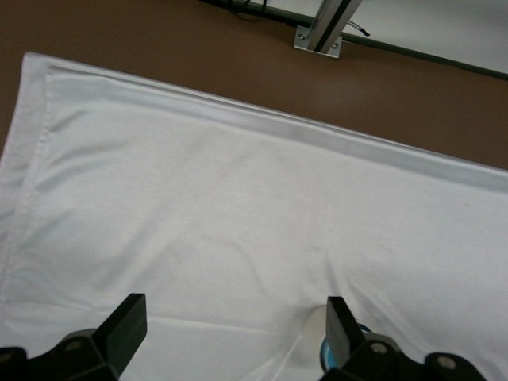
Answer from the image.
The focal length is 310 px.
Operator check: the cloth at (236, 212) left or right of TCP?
left
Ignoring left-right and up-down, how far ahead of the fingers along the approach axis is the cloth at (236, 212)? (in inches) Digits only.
12.9
